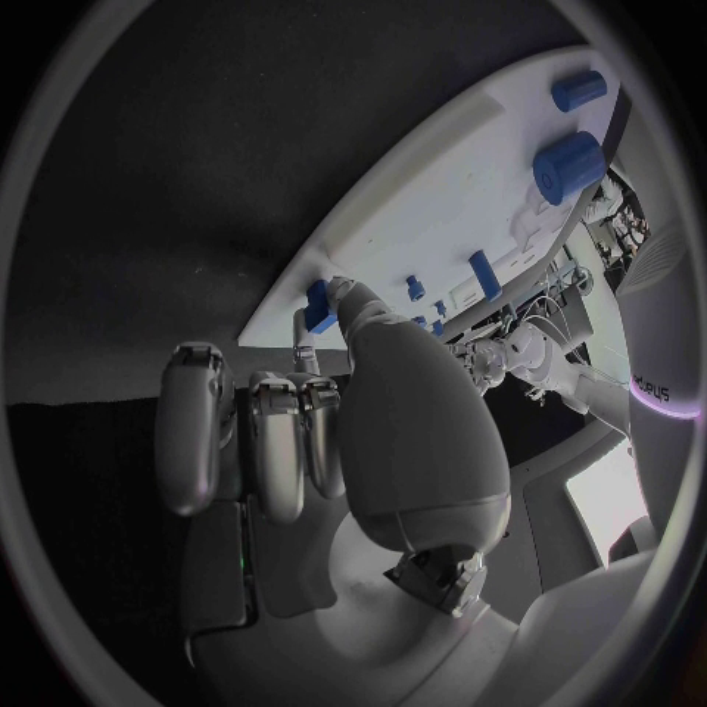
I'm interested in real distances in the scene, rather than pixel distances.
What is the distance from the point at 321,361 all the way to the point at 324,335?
0.323 feet

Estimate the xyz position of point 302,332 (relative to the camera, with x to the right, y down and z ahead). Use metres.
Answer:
(-0.033, -0.012, 0.139)

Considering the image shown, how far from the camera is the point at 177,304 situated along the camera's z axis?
0.099 meters

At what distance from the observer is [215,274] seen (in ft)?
0.325

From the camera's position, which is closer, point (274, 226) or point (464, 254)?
point (274, 226)

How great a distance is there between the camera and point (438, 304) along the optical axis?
26.9cm

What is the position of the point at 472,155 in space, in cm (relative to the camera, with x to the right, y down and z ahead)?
(5.7, -7.3, 6.4)

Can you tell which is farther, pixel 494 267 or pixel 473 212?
pixel 494 267

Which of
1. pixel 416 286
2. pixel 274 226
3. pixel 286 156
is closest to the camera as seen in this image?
pixel 286 156

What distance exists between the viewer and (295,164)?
0.230 feet

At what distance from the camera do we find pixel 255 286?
4.83 inches

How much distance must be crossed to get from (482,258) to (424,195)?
0.105m

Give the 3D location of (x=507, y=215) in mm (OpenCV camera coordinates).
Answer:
(140, -97, 125)

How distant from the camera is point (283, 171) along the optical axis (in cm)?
7.1

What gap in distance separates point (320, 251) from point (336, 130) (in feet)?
0.183

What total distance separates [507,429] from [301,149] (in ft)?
9.724

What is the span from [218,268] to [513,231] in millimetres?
272

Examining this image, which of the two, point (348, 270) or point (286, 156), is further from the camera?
point (348, 270)

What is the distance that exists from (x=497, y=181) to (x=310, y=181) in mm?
109

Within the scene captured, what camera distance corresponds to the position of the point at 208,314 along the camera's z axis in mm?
122

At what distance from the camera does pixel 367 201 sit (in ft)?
0.275

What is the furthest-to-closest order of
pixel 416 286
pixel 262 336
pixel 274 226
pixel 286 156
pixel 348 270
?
pixel 262 336 > pixel 416 286 > pixel 348 270 > pixel 274 226 > pixel 286 156

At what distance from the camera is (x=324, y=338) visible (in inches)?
8.82
